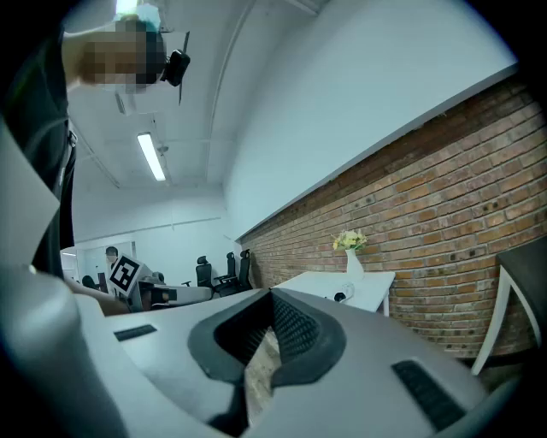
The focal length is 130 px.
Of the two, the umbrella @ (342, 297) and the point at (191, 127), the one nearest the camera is the umbrella @ (342, 297).
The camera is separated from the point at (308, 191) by 96 centimetres.
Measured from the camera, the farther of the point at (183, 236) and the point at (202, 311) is the point at (183, 236).
